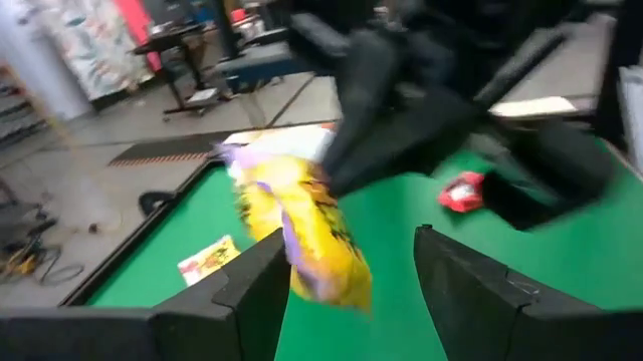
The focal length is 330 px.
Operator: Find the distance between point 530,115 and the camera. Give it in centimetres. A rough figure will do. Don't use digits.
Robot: Fifty-nine centimetres.
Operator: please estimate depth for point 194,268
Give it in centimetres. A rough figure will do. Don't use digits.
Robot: Forty-four centimetres.
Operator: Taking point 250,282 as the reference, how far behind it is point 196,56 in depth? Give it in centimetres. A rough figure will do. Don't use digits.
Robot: Four hundred forty-nine centimetres.
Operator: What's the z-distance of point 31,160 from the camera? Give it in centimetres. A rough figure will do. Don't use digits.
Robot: Four hundred five centimetres.
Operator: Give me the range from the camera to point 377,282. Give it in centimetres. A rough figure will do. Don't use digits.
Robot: Thirty-six centimetres.
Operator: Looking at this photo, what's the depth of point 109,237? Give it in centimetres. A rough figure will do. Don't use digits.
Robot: Two hundred twenty-three centimetres.
